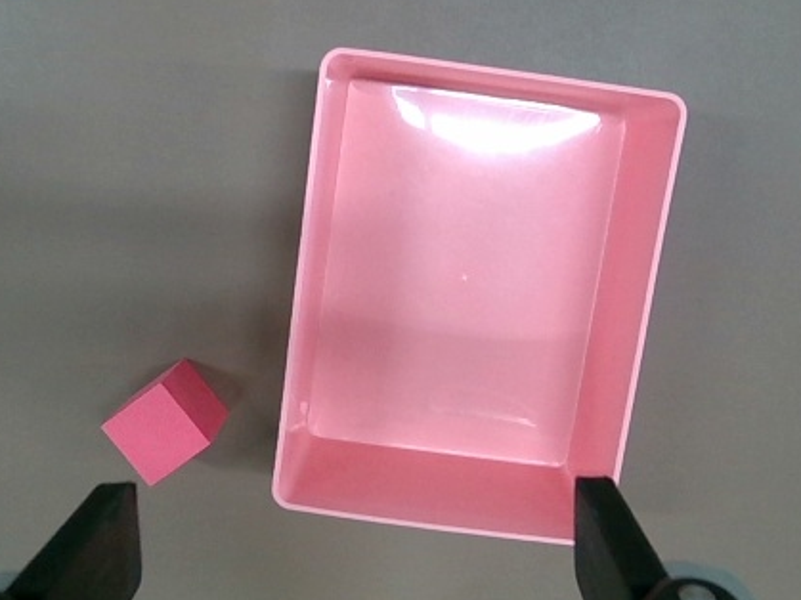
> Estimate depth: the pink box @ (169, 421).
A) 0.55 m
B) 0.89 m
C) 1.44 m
A
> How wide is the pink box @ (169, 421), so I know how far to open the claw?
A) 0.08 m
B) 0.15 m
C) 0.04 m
A
